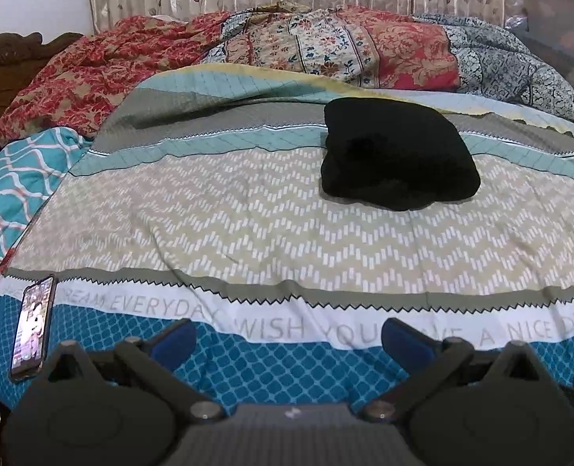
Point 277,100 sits 58.4cm from the camera.
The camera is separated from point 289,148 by 45.0cm.
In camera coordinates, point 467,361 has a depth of 7.5cm.
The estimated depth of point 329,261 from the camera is 28.4cm.
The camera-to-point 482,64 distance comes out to 53.3cm.
